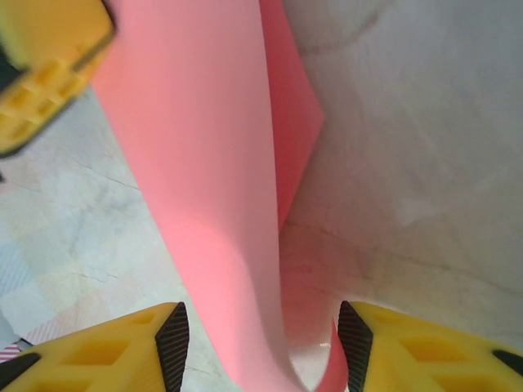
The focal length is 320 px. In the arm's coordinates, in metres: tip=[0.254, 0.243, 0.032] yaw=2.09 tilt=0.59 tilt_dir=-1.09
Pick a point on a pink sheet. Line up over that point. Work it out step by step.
Pink sheet: pixel (182, 83)
Where the gripper would land: (301, 272)
Offset right in the picture ≈ -0.043 m
Offset up in the picture ≈ 0.062 m
Picture right, in the arm's axes = (cos(yaw), sin(yaw)) = (cos(2.09), sin(2.09)) = (-0.496, 0.868)
Picture up, in the arm's axes = (-sin(yaw), cos(yaw)) = (-0.868, -0.496)
Move = offset right * picture right + offset up * picture up = -0.043 * (-0.496, 0.868) + 0.062 * (-0.868, -0.496) = (-0.032, -0.068) m
New position = tip + move = (0.254, 0.243) + (-0.032, -0.068) = (0.222, 0.175) m
Length of the move = sqrt((-0.032)^2 + (-0.068)^2) = 0.075 m
Lined up before moving (within 0.02 m)? 0.075 >= 0.02, so no
